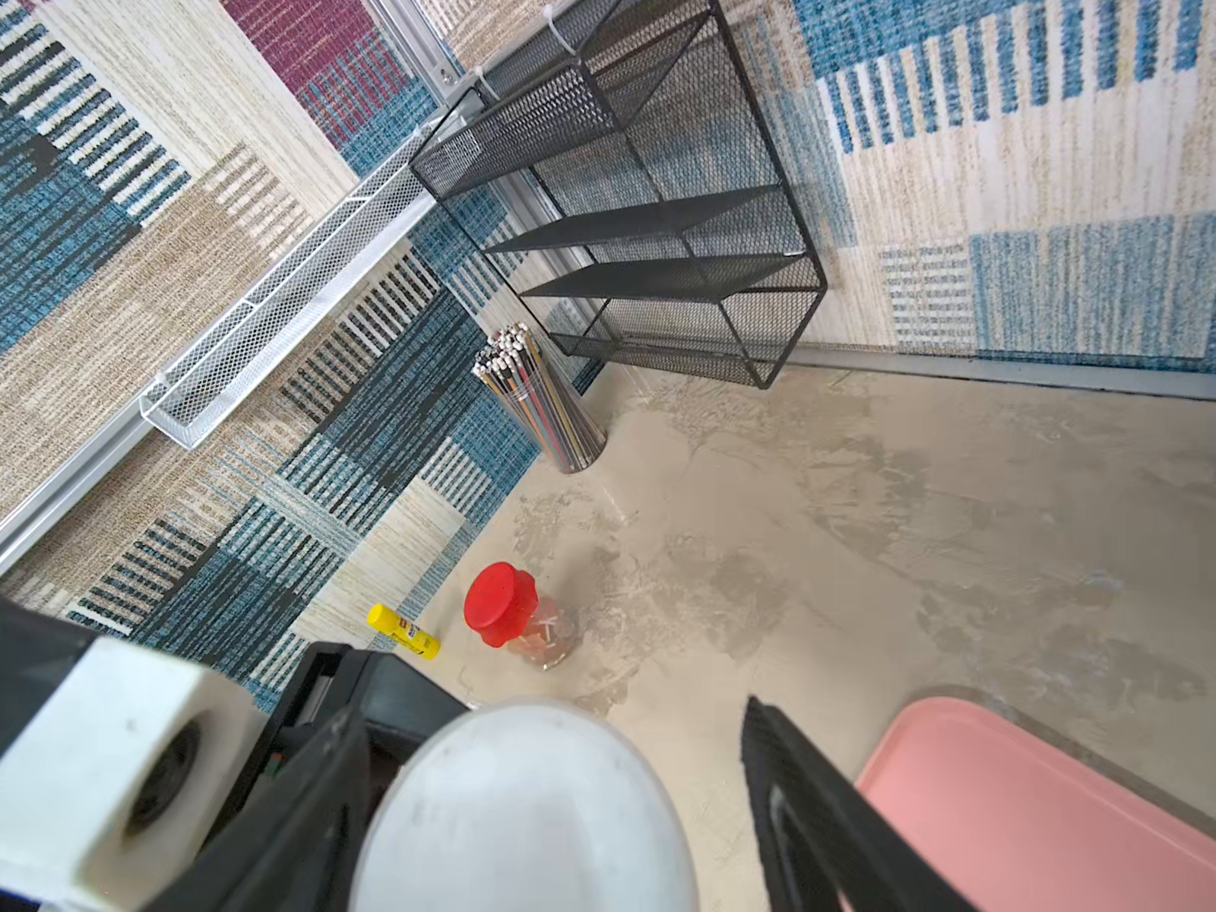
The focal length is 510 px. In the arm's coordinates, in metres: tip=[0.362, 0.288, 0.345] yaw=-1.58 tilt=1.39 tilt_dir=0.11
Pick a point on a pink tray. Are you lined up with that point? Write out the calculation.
Pink tray: at (1062, 805)
Where the gripper would land if lowered straight down: (561, 743)
Error right in the image: about 0.108 m
Error up in the image: about 0.062 m (measured in the arm's xy plane; from this camera angle, the point appears below the landing spot)
Image right, in the arm's axes = (cos(yaw), sin(yaw)) = (cos(-1.58), sin(-1.58)) = (-0.009, -1.000)
Image up, in the arm's axes = (-sin(yaw), cos(yaw)) = (1.000, -0.009)
Move = error right * image right + error up * image up = 0.108 * (-0.009, -1.000) + 0.062 * (1.000, -0.009) = (0.061, -0.109) m
Goal = tip + move = (0.362, 0.288) + (0.061, -0.109) = (0.423, 0.179) m
Length of the move = sqrt(0.061^2 + (-0.109)^2) = 0.125 m
Lined up (within 0.02 m)? 0.125 >= 0.02, so no
